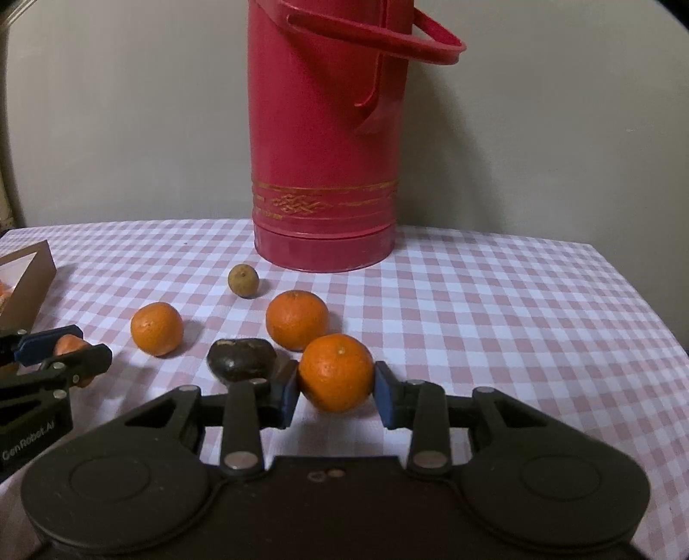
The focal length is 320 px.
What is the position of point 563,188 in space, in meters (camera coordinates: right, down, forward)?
(0.318, -0.146, 0.351)

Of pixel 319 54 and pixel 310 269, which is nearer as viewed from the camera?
pixel 319 54

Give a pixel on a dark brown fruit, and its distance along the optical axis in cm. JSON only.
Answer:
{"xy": [241, 360], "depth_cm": 16.5}

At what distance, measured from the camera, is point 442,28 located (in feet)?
0.657

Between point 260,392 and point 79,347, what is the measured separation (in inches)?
5.08

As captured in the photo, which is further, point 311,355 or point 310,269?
point 310,269

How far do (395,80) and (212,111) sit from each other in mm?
282

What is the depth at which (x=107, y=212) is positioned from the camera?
450 mm

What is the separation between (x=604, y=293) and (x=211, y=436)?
39.6 cm

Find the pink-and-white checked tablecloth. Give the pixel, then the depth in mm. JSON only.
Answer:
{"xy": [495, 328], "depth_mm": 231}

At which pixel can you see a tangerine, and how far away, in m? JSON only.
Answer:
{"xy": [337, 373], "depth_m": 0.125}

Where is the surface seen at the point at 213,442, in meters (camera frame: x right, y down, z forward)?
(-0.063, 0.076, 0.142)

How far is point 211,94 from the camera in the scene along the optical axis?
34.1cm

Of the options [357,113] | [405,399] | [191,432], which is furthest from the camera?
[357,113]

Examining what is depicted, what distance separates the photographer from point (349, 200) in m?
0.262

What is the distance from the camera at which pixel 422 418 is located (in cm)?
7.4

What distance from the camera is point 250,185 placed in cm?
40.8

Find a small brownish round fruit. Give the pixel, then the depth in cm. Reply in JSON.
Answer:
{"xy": [243, 281], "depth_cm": 24.8}

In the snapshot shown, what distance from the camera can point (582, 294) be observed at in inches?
10.62

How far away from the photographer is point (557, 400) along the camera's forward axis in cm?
16.8

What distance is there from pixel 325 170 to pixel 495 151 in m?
0.246
